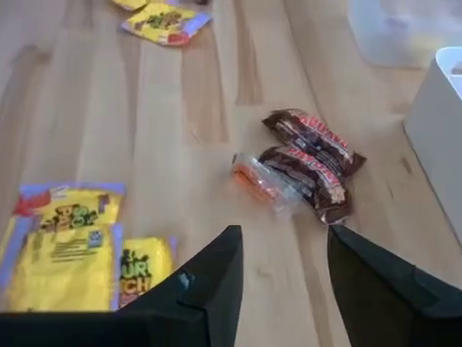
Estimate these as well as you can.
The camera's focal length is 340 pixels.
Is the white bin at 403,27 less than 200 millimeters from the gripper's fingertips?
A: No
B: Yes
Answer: A
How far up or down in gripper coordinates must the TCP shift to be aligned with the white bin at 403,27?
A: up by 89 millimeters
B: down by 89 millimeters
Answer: A
